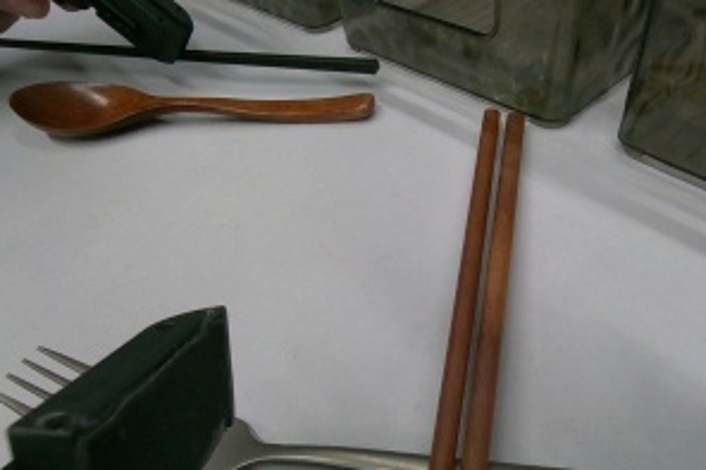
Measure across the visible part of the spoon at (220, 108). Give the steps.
Actual size ≈ 17.9 cm
Edges: (13, 108), (373, 108)
Size in the image = 373 - 13 = 360 px
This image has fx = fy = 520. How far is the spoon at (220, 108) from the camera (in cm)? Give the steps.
Distance = focal length × actual size / size in the image = 520 × 17.9 / 360 = 25.9 cm
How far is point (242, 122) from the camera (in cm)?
25.6
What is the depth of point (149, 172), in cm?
23.6
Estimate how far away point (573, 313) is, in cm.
16.2
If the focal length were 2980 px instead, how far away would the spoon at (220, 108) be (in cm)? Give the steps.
Distance = focal length × actual size / size in the image = 2980 × 17.9 / 360 = 148.2 cm
